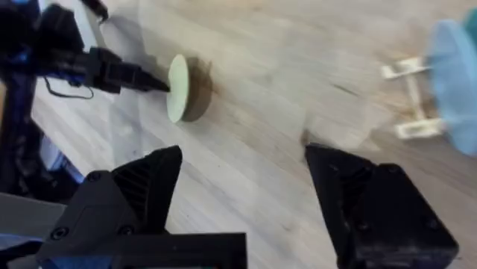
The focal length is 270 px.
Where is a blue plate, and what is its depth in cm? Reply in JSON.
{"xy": [452, 51], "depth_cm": 21.2}
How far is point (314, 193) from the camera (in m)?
0.370
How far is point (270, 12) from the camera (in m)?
0.394
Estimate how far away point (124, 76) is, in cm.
44.8
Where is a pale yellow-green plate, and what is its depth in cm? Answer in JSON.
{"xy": [177, 96], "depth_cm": 47.7}
